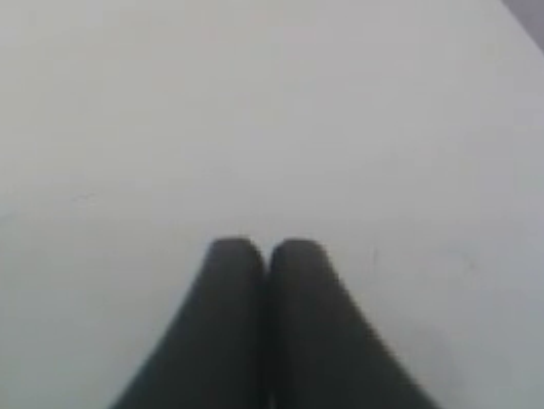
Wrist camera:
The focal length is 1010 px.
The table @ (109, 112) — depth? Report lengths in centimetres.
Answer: Approx. 58.6 cm.
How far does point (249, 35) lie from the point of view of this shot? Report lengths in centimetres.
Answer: Approx. 64.0 cm.
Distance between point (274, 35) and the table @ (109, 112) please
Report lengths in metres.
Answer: Approx. 0.122 m.
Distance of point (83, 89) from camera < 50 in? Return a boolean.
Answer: True
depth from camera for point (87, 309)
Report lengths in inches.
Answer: Approx. 18.6 in.
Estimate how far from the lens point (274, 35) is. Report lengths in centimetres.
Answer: Approx. 63.8 cm.
